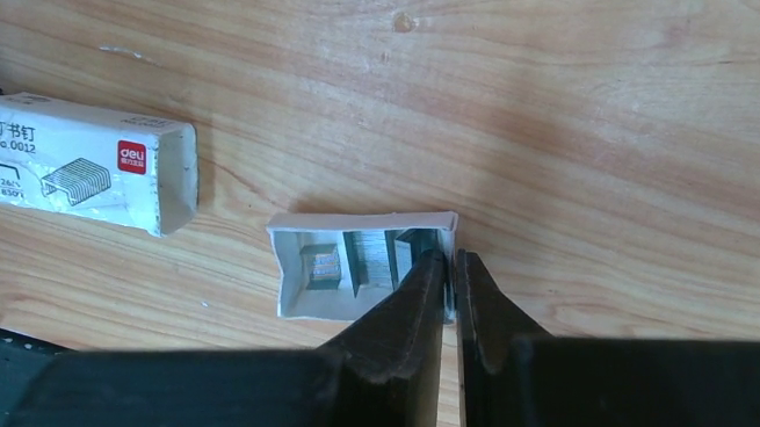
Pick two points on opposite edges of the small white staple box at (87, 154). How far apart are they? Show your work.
Real size ≈ 3.1 cm
Opposite edges: (76, 215), (96, 108)
Apparent size = √((96 − 76)² + (215 − 108)²) = 109 px
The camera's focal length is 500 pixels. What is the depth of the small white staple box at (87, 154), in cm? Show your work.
Distance from the camera = focal length × real size / apparent size = 500 × 3.1 / 109 = 14.2 cm
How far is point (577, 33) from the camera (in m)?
0.13
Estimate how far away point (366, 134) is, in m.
0.14
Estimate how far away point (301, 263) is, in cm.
15.4
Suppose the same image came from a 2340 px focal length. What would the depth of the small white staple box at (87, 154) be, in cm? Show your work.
Distance from the camera = focal length × real size / apparent size = 2340 × 3.1 / 109 = 66.6 cm
